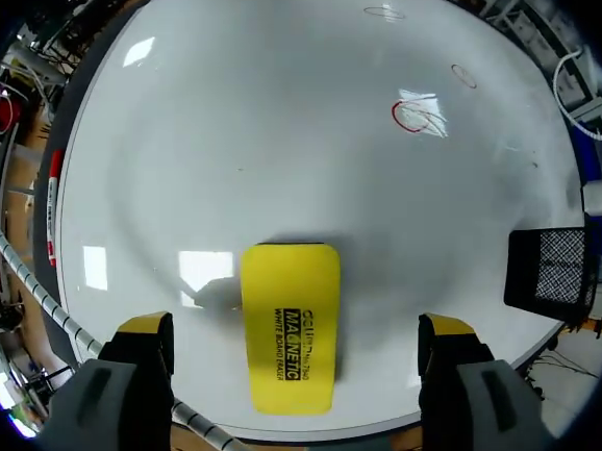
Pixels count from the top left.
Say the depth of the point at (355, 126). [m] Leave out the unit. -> 0.136
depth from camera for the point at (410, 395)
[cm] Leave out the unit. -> 12.5
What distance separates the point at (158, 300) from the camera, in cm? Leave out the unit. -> 12.7
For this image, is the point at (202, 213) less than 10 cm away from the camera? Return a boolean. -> false
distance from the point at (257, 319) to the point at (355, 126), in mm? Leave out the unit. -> 134
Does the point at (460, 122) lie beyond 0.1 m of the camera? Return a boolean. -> true
